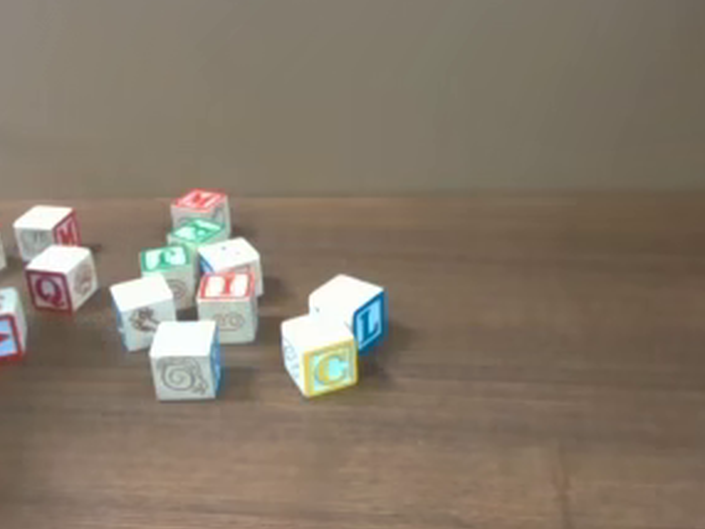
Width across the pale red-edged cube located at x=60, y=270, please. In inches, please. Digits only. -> 1.6
